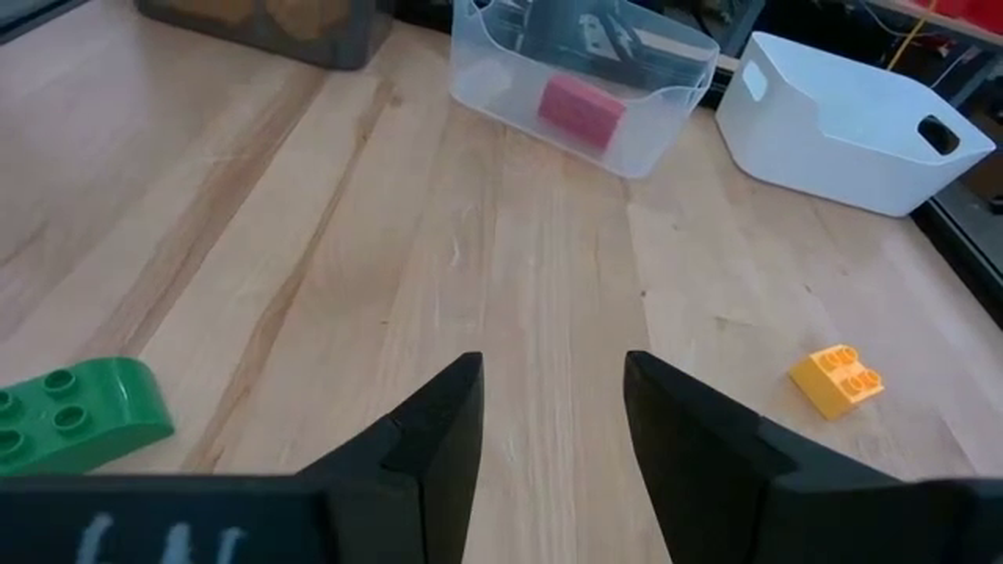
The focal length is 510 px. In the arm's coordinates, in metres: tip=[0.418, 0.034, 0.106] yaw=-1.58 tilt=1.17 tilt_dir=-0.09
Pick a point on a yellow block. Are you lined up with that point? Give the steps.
Yellow block: pixel (837, 378)
Going straight down, the gripper lands at: (474, 540)
Offset right in the image ≈ 0.180 m
Offset up in the image ≈ 0.087 m
Image right, in the arm's axes = (cos(yaw), sin(yaw)) = (cos(-1.58), sin(-1.58)) = (-0.009, -1.000)
Image up, in the arm's axes = (-sin(yaw), cos(yaw)) = (1.000, -0.009)
Move = offset right × image right + offset up × image up = 0.180 × (-0.009, -1.000) + 0.087 × (1.000, -0.009) = (0.085, -0.181) m
Target = tip + move = (0.418, 0.034) + (0.085, -0.181) = (0.503, -0.147) m
Length of the move = √(0.085² + (-0.181)²) = 0.200 m
Lined up (within 0.02 m)? 0.200 ≥ 0.02, so no
